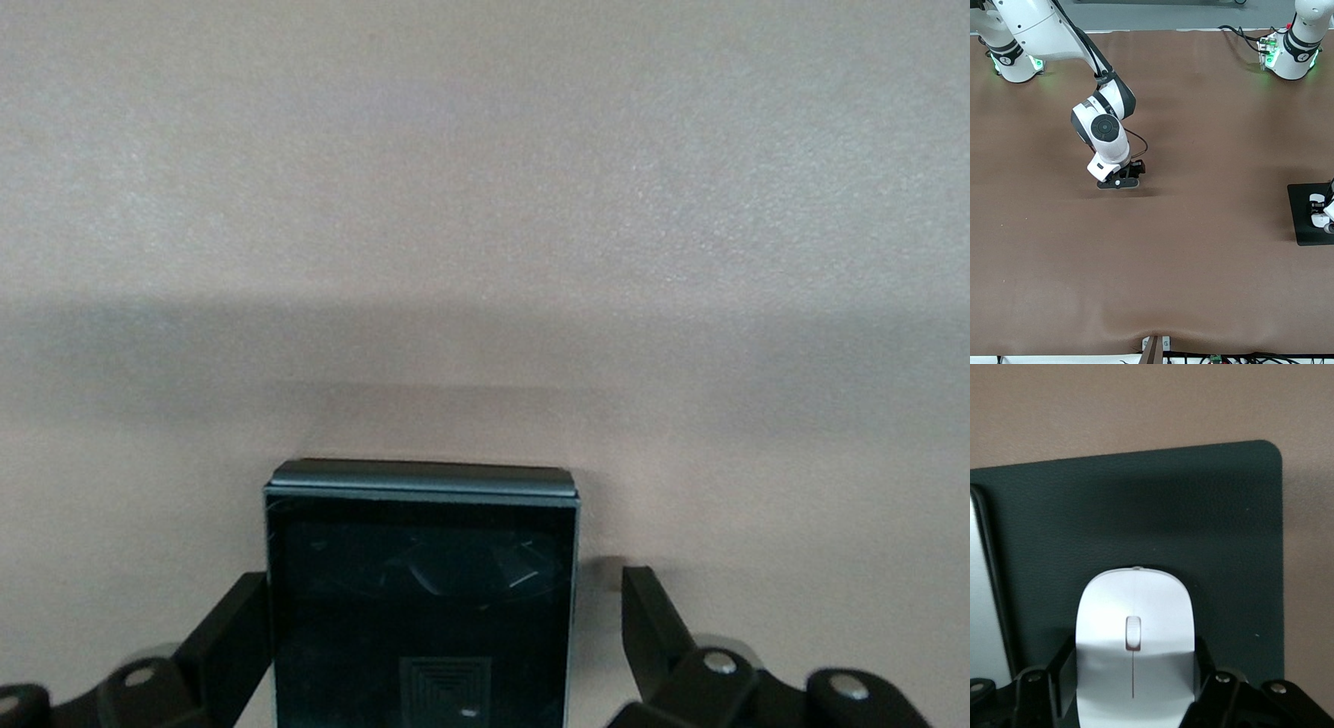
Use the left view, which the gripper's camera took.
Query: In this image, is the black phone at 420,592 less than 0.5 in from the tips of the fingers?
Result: Nope
